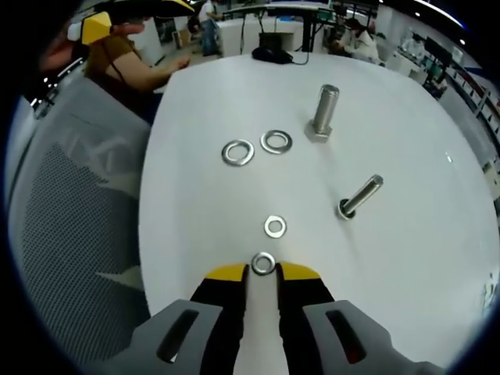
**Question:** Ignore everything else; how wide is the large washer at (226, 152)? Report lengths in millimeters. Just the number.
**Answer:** 35

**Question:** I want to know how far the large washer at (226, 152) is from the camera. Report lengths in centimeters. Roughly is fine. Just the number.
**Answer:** 18

